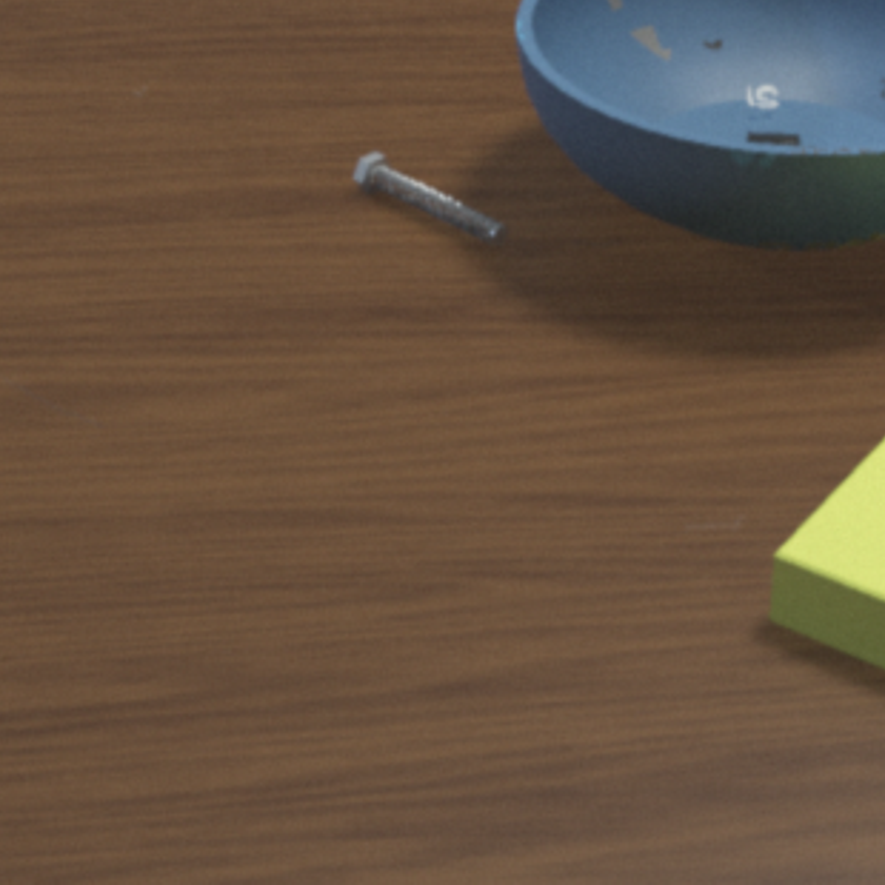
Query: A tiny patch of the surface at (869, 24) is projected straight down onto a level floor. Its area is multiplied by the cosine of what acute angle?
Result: 55 deg.
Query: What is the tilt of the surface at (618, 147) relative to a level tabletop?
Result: 81 deg.
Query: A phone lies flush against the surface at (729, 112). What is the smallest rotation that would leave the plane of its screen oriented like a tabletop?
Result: 2 deg.
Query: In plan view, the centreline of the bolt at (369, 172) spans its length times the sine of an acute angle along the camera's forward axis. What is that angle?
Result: 46 deg.
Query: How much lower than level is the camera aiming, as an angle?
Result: 36 deg.
